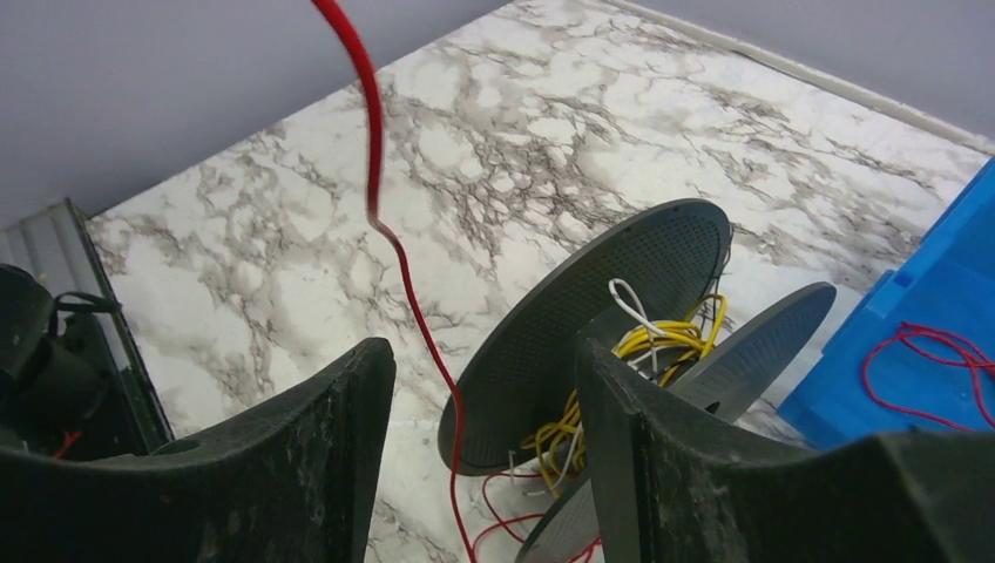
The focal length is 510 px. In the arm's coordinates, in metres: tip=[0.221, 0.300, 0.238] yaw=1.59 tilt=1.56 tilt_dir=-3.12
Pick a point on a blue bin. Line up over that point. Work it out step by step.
Blue bin: at (938, 293)
Spot straight below the gripper: (531, 535)
Gap right in the picture ≈ 0.320 m
Gap up in the picture ≈ 0.160 m
Picture right, in the arm's axes = (cos(yaw), sin(yaw)) = (cos(1.59), sin(1.59)) = (-0.019, 1.000)
Picture up, in the arm's axes = (-sin(yaw), cos(yaw)) = (-1.000, -0.019)
Move = gap right × picture right + gap up × picture up = 0.320 × (-0.019, 1.000) + 0.160 × (-1.000, -0.019) = (-0.166, 0.317) m
New position = tip + move = (0.221, 0.300) + (-0.166, 0.317) = (0.055, 0.617) m
Distance to move = √((-0.166)² + 0.317²) = 0.358 m
Lined up before the move (within 0.02 m)? 0.358 ≥ 0.02, so no
